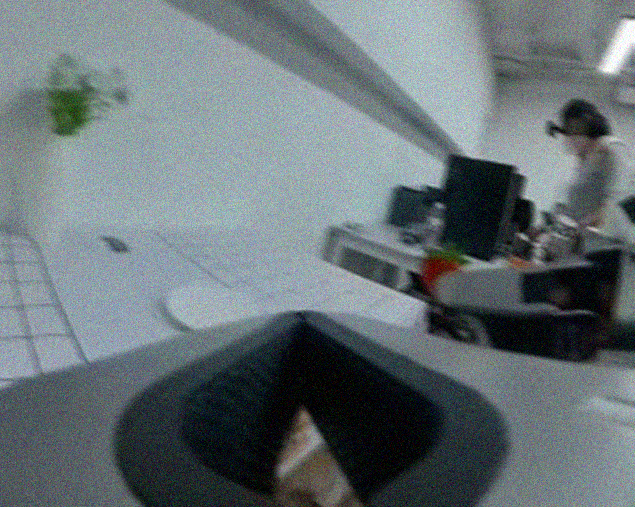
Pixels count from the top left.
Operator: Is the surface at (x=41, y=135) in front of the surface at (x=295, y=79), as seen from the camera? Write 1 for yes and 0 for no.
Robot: 1
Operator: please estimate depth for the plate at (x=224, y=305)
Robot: Approximately 53.3 cm
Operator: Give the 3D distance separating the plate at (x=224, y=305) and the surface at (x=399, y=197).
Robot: Approximately 123.8 cm
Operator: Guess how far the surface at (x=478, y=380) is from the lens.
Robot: Approximately 7.4 cm
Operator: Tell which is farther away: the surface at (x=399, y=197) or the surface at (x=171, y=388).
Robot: The surface at (x=399, y=197)
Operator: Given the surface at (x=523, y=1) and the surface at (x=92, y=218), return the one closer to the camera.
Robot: The surface at (x=92, y=218)
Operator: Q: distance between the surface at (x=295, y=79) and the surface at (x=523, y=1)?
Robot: Approximately 265.1 cm
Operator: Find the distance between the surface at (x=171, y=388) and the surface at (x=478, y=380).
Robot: Approximately 7.0 cm
